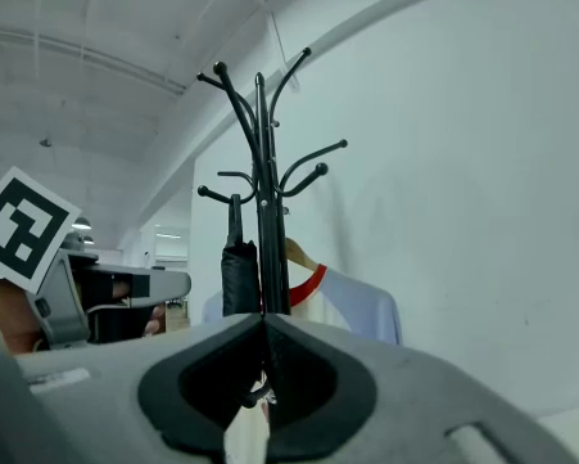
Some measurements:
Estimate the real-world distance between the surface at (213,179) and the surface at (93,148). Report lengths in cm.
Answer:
371.1 cm
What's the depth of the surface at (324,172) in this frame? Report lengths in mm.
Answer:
309 mm
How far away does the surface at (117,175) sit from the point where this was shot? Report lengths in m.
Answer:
3.205 m
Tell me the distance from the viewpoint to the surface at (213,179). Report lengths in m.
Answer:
1.222 m
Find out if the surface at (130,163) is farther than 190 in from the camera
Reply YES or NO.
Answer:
NO
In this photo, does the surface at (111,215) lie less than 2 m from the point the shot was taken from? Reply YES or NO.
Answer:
NO
